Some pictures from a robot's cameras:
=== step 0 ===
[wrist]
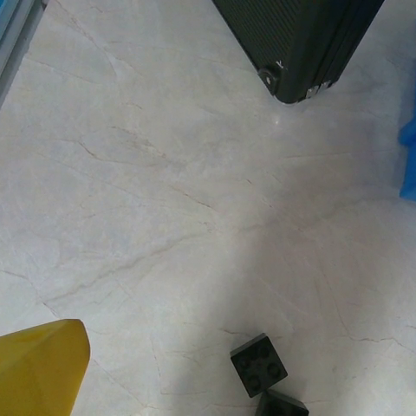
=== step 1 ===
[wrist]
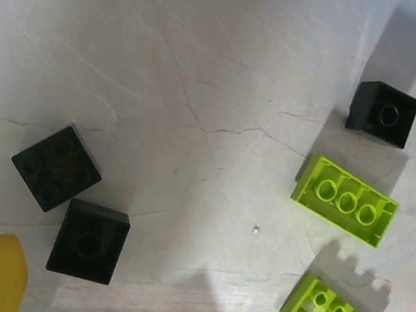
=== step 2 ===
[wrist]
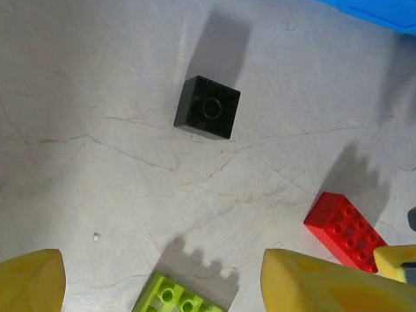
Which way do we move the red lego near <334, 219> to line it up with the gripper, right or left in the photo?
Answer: left
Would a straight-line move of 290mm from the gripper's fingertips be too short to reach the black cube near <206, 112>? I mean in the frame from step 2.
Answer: no
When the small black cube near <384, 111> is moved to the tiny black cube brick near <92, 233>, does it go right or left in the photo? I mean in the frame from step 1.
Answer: left
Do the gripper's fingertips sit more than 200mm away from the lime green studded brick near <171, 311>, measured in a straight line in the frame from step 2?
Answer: no
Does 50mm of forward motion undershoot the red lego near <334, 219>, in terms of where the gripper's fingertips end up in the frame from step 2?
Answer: yes
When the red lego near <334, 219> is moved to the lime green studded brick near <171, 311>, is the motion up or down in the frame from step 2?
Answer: down
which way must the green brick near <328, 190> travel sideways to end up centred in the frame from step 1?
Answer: left
